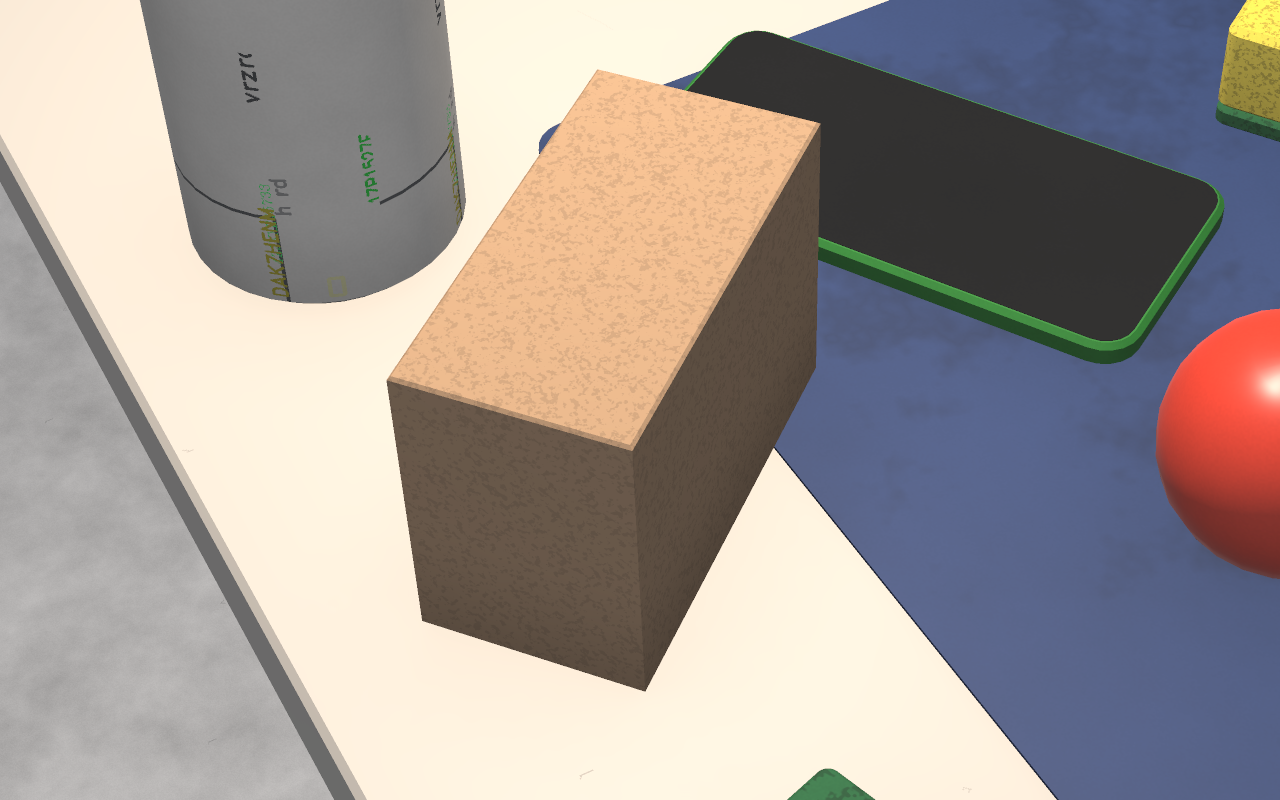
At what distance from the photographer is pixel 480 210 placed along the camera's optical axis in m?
0.75

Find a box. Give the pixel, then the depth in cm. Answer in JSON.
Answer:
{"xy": [611, 375], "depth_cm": 57.8}

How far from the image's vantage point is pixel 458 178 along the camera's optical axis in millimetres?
726

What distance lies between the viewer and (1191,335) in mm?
702

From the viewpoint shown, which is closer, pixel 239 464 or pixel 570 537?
pixel 570 537

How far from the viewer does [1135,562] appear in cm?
64.7

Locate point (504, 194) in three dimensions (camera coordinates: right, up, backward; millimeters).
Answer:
(-39, 59, -752)

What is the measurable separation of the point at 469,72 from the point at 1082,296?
0.20m

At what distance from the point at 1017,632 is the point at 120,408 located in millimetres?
1323

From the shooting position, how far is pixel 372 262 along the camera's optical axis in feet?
2.33

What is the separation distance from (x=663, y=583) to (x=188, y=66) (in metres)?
0.18

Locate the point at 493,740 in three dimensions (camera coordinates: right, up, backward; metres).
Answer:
(-0.034, -0.080, -0.618)

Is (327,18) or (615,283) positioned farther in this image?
(327,18)

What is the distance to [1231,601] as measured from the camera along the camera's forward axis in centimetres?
63.8

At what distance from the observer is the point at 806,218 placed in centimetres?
64.8

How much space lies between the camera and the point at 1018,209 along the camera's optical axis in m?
0.73

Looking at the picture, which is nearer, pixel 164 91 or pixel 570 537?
pixel 570 537

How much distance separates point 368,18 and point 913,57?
200mm
